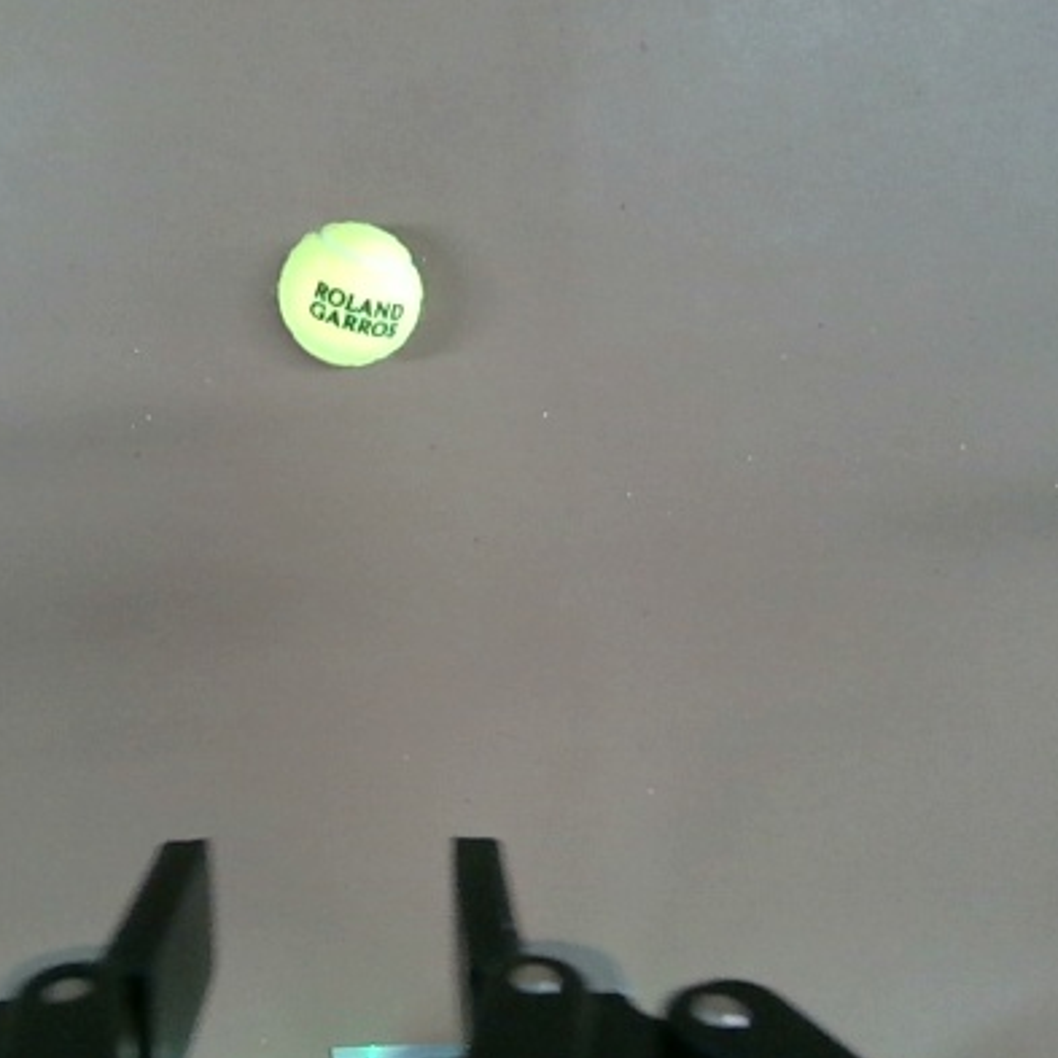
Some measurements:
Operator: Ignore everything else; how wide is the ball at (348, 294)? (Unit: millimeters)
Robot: It measures about 69 mm.
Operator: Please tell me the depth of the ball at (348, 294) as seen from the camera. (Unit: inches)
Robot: Around 18.7 in.
